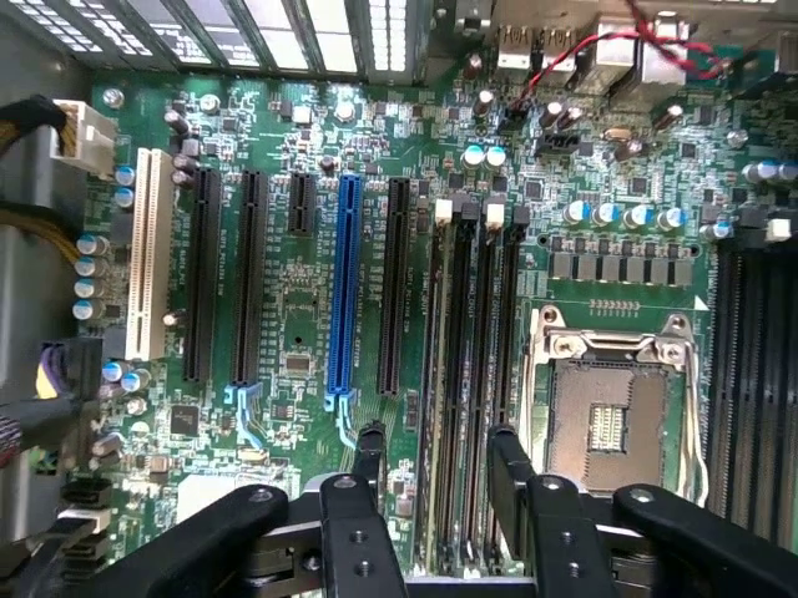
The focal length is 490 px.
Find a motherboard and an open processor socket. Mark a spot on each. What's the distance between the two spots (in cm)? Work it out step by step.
Motherboard: pixel (293, 338), depth: about 21.1 cm
Open processor socket: pixel (611, 419), depth: about 21.0 cm
Difference across the image: about 14.1 cm
Depth difference = 21.1 - 21.0 = 0.1 cm
Straight-line distance = sqrt(difference across the image^2 + depth difference^2) = sqrt(14.1^2 + 0.1^2) = 14.1 cm
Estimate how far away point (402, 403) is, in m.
0.211
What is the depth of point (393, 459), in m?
0.211
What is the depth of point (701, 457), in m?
0.208
